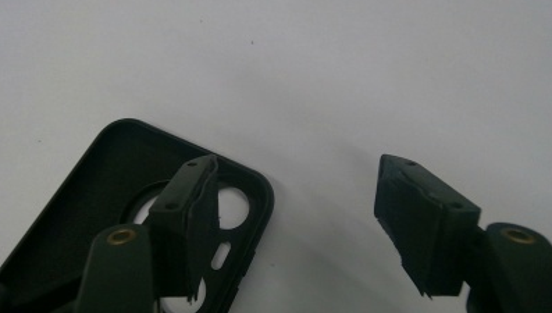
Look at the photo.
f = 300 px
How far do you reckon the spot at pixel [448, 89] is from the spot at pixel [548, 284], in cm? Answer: It's about 12.1 cm.
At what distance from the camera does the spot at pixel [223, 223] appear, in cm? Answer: I'd say 12.4 cm.
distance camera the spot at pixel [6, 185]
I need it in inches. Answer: 5.0 in, roughly.
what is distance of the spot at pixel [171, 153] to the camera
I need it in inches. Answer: Its depth is about 5.3 in.
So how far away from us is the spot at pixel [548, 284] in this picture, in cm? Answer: 5.3 cm from the camera.
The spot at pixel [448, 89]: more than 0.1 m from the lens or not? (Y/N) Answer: Y
